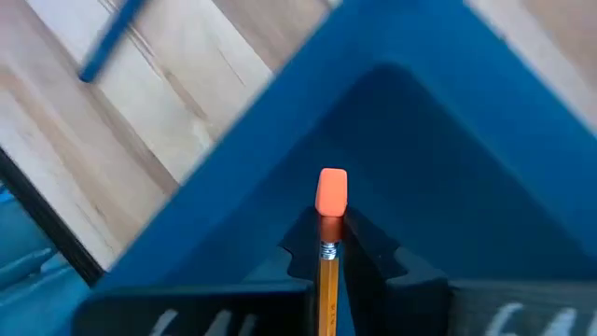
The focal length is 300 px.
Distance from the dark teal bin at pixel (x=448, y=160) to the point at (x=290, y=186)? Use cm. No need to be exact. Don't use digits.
eight centimetres
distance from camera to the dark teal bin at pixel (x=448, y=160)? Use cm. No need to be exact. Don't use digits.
fourteen centimetres
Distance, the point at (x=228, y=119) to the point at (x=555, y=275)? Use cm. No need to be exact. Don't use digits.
eighteen centimetres
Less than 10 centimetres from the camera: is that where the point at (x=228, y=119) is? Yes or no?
no
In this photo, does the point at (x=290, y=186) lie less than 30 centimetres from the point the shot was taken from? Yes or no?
yes
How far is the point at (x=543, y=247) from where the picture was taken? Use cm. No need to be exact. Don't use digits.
fourteen centimetres
